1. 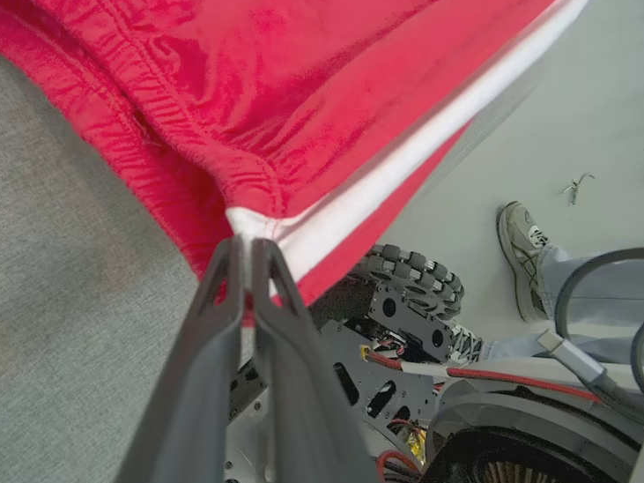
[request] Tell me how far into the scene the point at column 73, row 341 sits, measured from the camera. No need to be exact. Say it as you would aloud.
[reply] One hundred seventy millimetres.
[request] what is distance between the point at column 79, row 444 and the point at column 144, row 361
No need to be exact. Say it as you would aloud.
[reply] Forty-five millimetres.
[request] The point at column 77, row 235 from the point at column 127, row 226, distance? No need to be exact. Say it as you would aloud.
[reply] Twenty-three millimetres.
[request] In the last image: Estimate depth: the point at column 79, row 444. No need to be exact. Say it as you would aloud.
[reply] One hundred seventy-five millimetres.
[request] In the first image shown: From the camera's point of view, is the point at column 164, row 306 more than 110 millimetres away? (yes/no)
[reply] Yes.
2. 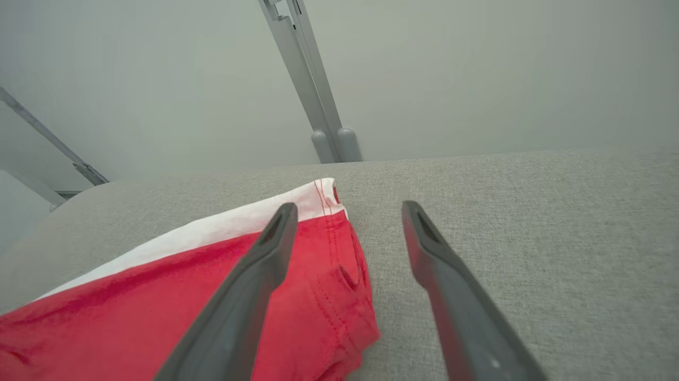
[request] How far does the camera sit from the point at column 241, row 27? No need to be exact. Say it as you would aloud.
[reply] Four hundred seventy-six millimetres.
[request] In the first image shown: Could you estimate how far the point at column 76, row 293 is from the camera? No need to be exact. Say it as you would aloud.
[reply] One hundred seventy millimetres.
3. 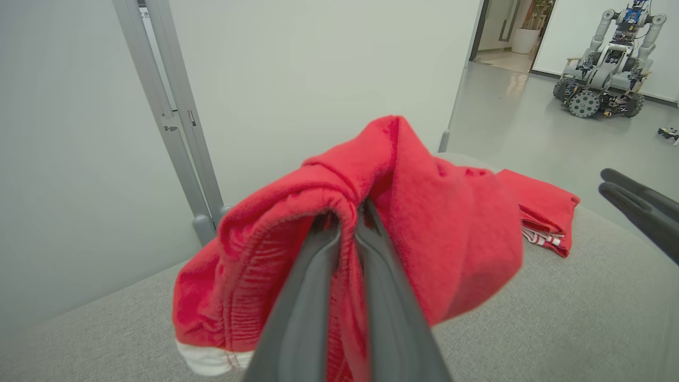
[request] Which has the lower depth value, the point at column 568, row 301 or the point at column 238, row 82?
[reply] The point at column 568, row 301.
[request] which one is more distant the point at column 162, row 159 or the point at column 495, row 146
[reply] The point at column 495, row 146.
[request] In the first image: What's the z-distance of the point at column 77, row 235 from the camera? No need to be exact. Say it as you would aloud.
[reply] One hundred sixty-nine millimetres.
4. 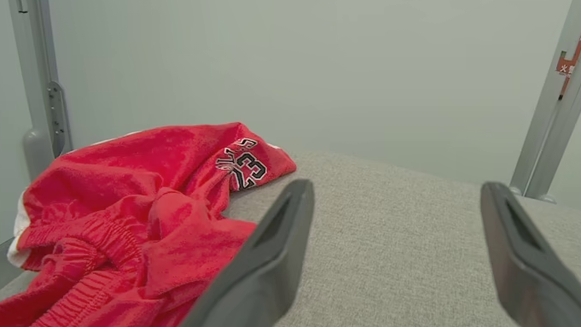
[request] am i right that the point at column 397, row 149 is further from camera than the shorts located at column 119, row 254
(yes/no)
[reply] Yes.
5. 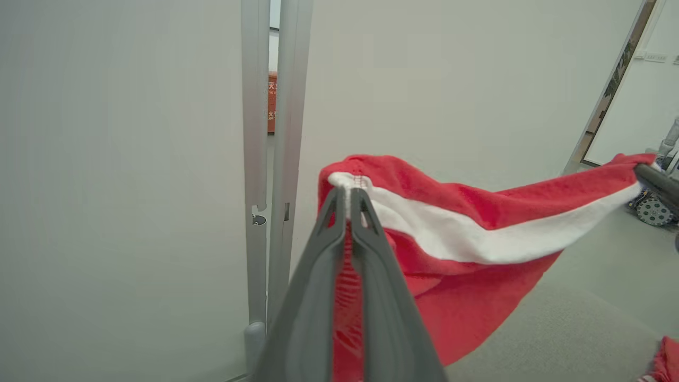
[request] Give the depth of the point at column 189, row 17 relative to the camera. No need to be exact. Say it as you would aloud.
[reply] Two hundred seventy millimetres.
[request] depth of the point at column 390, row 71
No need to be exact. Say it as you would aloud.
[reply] Four hundred seven millimetres.
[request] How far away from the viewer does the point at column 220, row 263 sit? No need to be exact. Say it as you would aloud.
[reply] Four hundred eleven millimetres.
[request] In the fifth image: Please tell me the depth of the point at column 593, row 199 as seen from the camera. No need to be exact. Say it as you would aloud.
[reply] One hundred eighty-five millimetres.
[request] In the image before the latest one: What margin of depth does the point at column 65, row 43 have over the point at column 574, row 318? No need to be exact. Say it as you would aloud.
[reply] Nine hundred nineteen millimetres.
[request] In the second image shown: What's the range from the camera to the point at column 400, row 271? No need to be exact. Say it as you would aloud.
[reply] One hundred ninety-six millimetres.
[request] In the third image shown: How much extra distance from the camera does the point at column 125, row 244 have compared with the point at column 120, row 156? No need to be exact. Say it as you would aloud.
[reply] Seventy-eight millimetres.
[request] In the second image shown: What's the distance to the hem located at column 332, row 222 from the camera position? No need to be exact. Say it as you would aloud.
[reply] Two hundred twenty-two millimetres.
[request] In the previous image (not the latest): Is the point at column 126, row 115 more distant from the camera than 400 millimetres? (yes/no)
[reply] Yes.
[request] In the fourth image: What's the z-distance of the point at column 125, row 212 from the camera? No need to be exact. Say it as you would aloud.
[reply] Two hundred ninety-three millimetres.
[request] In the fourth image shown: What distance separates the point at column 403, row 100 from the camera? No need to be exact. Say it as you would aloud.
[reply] Seven hundred fifty-two millimetres.
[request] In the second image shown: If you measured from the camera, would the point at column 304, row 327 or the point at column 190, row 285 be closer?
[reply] The point at column 304, row 327.
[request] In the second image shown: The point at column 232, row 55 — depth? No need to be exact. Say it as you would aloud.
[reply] Five hundred seventeen millimetres.
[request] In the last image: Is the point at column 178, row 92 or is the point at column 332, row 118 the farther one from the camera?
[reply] The point at column 332, row 118.
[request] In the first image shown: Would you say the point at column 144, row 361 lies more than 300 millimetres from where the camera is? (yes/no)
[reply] No.
